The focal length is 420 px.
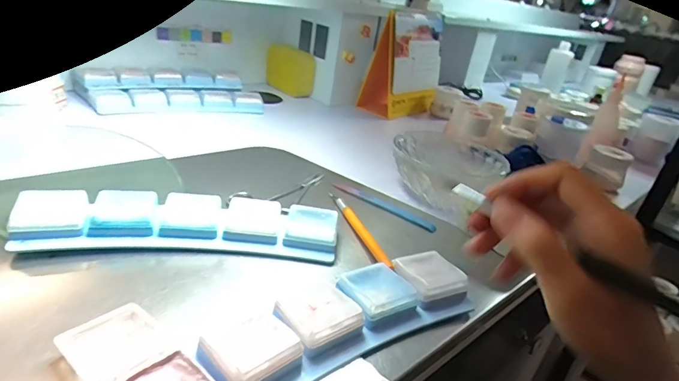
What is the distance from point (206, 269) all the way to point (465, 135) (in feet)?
1.360

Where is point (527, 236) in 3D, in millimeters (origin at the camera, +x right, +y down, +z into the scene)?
(95, 23, 213)

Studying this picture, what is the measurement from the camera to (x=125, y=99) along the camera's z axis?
1.807 ft

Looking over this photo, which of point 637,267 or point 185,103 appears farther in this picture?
point 185,103

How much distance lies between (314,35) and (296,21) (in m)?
0.050

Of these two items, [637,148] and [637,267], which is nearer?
[637,267]

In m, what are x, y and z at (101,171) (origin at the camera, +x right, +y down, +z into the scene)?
(-0.223, -0.018, 0.393)

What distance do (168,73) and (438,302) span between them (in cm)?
53.4

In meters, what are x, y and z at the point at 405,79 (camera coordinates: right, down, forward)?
(0.114, -0.192, 0.728)

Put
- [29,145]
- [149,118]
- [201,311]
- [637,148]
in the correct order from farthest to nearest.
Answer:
[637,148], [149,118], [29,145], [201,311]

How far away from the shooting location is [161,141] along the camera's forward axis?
55.7cm

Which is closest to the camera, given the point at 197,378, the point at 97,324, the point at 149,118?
the point at 197,378

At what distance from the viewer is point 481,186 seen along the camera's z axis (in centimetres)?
41.0

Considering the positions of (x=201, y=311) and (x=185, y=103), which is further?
(x=185, y=103)

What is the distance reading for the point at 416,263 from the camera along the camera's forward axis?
0.309 meters

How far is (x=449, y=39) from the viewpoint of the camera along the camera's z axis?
931 mm

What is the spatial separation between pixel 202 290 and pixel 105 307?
0.055 m

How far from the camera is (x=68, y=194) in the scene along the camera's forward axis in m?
0.309

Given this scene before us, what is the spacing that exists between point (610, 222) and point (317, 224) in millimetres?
202

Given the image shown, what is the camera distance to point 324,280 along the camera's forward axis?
0.935 feet

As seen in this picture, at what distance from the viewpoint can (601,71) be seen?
115.5cm

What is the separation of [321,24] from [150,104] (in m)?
0.308

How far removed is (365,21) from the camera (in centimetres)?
68.5
